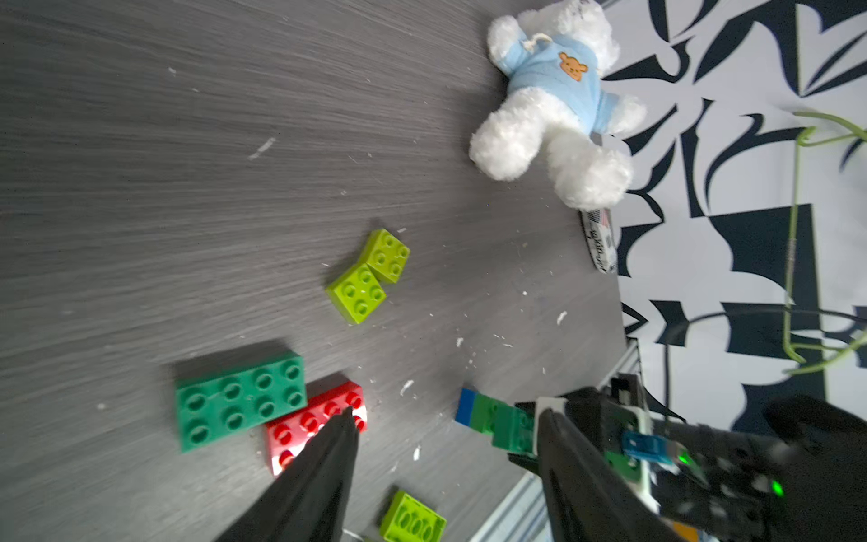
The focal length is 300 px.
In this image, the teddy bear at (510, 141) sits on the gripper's right.
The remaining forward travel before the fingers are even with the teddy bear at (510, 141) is 25.6cm.
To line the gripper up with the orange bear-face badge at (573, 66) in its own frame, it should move 15.9cm to the right and 12.0cm up.
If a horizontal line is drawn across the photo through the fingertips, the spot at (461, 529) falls below it.
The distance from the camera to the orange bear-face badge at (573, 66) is 36.5cm.
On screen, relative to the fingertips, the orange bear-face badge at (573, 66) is higher.
